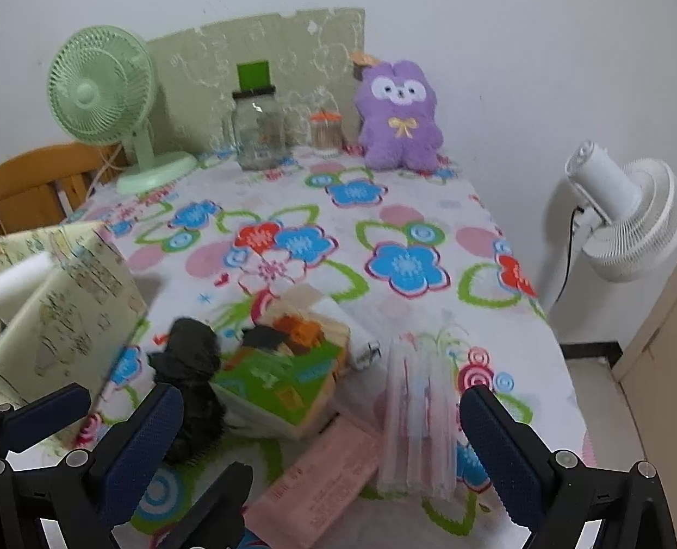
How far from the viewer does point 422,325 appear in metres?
0.259

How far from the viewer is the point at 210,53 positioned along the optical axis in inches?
20.74

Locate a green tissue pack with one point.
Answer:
(284, 382)

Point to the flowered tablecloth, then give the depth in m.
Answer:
(399, 213), 0.405 m

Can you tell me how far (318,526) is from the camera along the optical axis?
139 mm

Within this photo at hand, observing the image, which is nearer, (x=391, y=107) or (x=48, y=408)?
(x=48, y=408)

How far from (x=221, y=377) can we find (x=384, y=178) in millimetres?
406

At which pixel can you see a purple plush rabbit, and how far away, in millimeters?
(399,115), 485 millimeters

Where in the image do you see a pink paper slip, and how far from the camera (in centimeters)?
(323, 485), 15.5 centimeters

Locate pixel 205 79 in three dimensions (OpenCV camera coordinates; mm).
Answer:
(-263, -404, 560)

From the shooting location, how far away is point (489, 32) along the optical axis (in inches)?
18.57

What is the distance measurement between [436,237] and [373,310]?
0.137 meters

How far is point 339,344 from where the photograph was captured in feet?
0.614

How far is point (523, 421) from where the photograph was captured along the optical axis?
7.31 inches

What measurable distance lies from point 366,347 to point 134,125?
0.508 metres

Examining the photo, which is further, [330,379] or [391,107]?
[391,107]

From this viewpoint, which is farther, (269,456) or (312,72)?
(312,72)

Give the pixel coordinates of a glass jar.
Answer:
[261, 128]

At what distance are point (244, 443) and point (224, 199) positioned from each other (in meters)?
0.364

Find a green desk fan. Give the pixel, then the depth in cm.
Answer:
(105,93), 36.4 cm

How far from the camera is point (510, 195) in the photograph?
680mm

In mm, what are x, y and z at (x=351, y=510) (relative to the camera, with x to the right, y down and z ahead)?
(9, 128, 150)

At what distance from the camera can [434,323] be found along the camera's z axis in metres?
0.260
